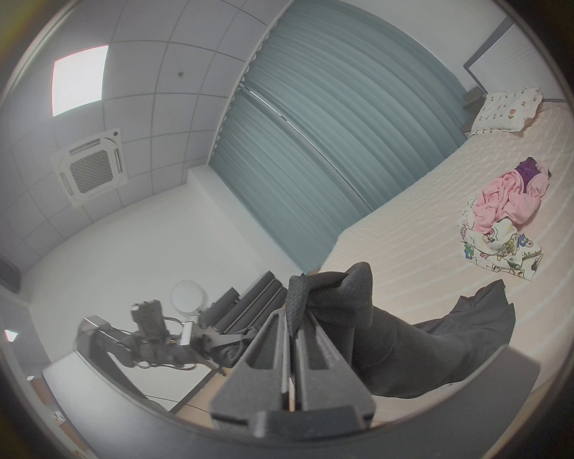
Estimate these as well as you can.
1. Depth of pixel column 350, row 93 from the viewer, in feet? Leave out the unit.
3.9
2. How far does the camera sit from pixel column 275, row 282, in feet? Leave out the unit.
8.0
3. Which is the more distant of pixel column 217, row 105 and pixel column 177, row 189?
pixel column 177, row 189
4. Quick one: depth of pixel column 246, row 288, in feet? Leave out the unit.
7.9
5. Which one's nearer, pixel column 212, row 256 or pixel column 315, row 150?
pixel column 315, row 150
